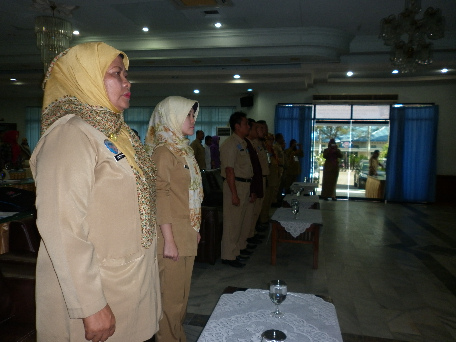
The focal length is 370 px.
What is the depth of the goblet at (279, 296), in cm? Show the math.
Endpoints: (278, 279), (278, 317)
True size: about 17.7 cm
Size in the image = 317 - 279 = 38 px
Distance = focal length * true size / size in the image = 370 * 17.7 / 38 = 172.3 cm
